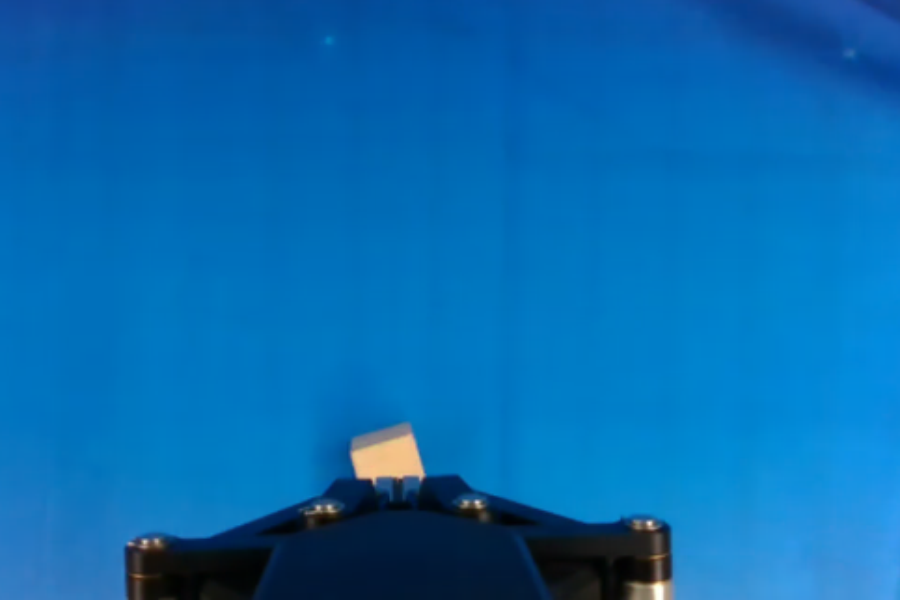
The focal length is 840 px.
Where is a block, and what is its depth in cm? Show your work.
Location: (386, 457)
Opposite edges: (355, 466), (416, 449)
Size in pixels = sqrt((416 - 355)^2 + (466 - 449)^2) = 63 px
True size ≈ 3.0 cm
Depth = focal length * true size / size in pixels = 840 * 3.0 / 63 = 40.0 cm
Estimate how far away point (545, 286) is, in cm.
42.6
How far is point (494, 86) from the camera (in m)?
0.420
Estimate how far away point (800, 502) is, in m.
0.438
